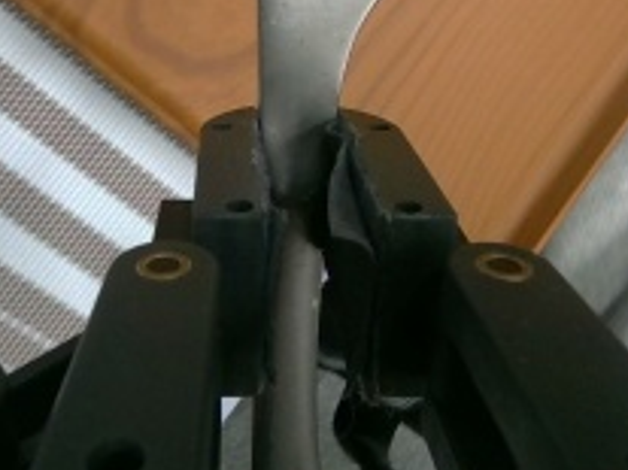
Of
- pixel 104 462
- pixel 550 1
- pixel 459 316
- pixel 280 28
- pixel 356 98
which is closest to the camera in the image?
pixel 104 462

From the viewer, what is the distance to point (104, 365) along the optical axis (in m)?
0.06

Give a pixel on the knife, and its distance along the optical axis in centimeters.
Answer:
(320, 43), 9.9 centimeters

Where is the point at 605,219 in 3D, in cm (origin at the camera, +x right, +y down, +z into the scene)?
(11.2, -0.6, 26.7)

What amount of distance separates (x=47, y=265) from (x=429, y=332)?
0.13 metres

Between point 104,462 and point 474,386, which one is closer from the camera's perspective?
point 104,462

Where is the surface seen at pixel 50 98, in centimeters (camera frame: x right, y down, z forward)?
(-7.3, -3.8, 17.4)

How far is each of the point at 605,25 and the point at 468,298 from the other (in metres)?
0.20

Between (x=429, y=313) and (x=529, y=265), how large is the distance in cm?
1.3

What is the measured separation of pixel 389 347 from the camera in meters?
0.09

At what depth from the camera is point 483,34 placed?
22.0cm

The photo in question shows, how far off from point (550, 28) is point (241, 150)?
17.2 cm

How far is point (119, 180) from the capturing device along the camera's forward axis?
0.608 ft

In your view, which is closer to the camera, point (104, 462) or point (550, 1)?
point (104, 462)

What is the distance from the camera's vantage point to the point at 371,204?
87 mm

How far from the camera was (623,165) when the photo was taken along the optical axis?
268 millimetres

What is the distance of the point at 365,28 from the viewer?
0.671 ft

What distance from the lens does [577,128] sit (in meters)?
0.24
